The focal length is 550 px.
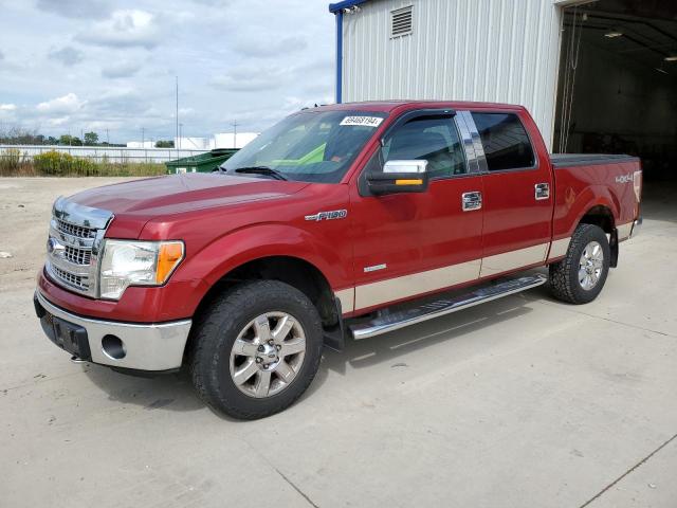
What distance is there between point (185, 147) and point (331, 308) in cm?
5195

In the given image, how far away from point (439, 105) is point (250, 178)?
5.18ft

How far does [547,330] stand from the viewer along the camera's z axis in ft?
15.9

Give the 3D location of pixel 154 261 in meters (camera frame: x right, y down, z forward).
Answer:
(-0.95, 0.04, 2.83)

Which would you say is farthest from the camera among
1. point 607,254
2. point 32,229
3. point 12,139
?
point 12,139

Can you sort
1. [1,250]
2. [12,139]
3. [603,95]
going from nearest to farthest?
[1,250]
[603,95]
[12,139]

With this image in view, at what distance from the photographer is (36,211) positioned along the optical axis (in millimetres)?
11070

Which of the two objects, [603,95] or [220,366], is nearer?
[220,366]

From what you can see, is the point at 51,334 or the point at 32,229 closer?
the point at 51,334

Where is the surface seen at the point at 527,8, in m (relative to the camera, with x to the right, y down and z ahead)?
(3.24, -4.20, 9.41)

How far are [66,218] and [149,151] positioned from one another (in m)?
38.4

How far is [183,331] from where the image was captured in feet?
9.60

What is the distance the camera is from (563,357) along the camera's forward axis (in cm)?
427

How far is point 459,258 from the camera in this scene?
4219mm

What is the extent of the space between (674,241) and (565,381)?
6.56 meters

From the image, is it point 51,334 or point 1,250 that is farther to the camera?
point 1,250

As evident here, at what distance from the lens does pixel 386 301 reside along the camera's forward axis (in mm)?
3850

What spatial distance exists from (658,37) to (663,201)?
786 centimetres

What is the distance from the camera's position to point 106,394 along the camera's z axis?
3.63 meters

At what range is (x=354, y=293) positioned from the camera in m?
3.62

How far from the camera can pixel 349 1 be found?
13109mm

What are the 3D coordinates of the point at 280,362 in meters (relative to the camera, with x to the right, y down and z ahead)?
(-0.35, 0.65, 3.28)

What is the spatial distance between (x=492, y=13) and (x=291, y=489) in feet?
31.7
